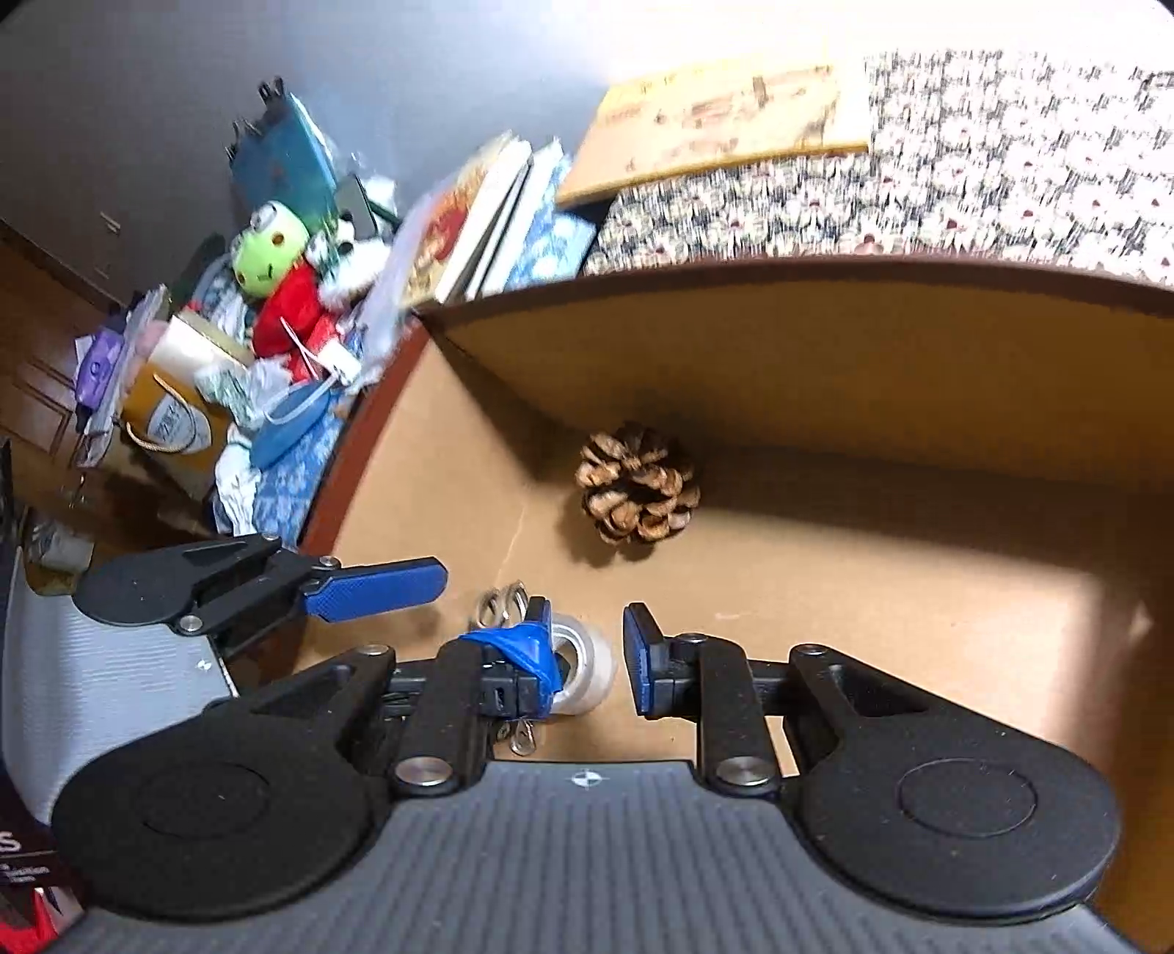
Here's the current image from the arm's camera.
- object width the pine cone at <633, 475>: 5 cm
